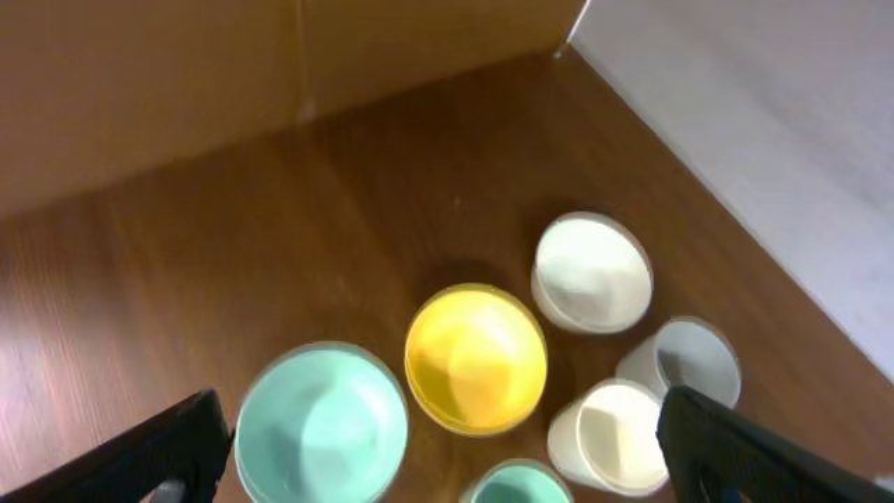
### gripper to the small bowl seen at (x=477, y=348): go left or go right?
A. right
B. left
A

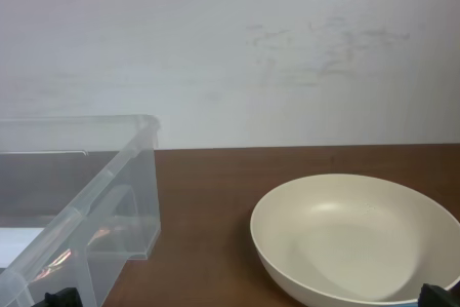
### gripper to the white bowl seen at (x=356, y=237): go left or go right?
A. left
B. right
B

